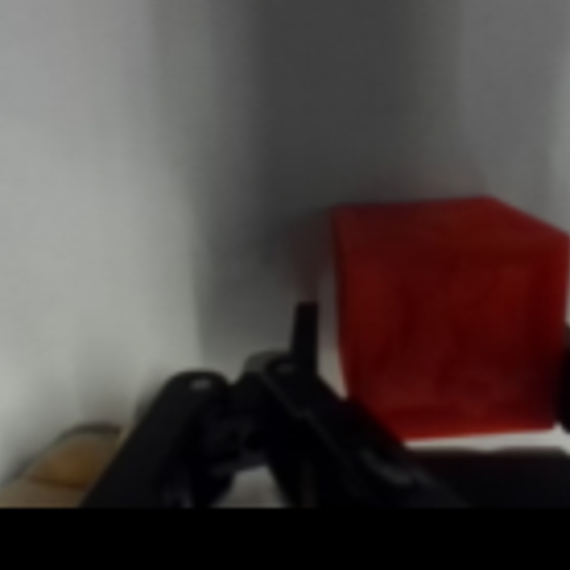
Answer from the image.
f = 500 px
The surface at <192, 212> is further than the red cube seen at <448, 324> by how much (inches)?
1.9in.
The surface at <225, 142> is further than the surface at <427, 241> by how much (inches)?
1.5in.
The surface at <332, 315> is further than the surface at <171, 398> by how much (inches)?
2.6in.
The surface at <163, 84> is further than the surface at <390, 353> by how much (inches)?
1.3in.
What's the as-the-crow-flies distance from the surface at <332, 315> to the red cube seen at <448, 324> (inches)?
2.5in.
